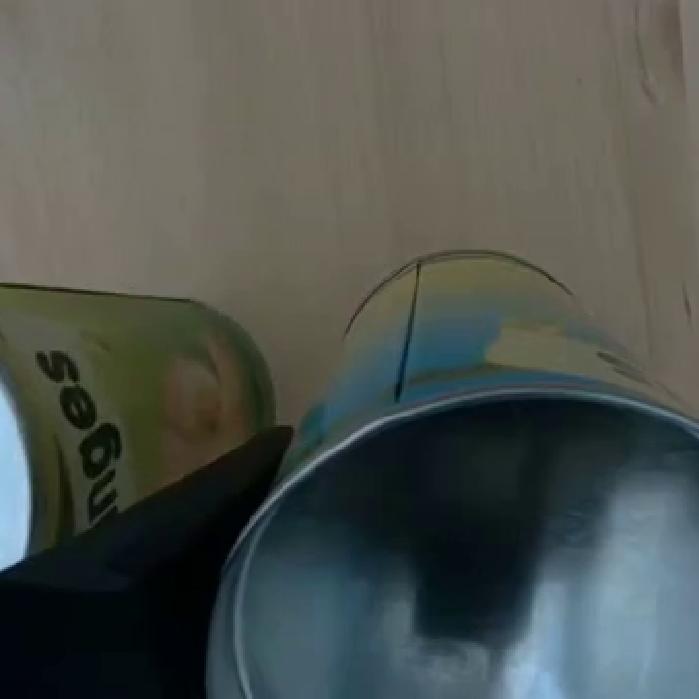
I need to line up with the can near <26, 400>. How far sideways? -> From here, 7.4 centimeters left.
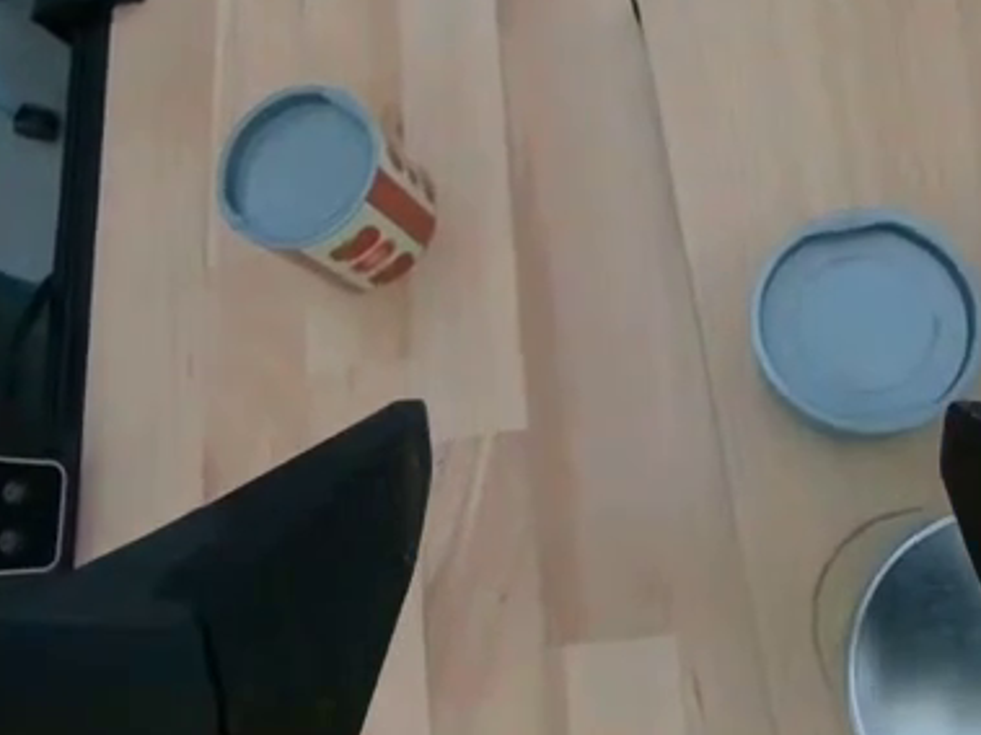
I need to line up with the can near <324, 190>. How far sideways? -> From here, 11.6 centimeters left.
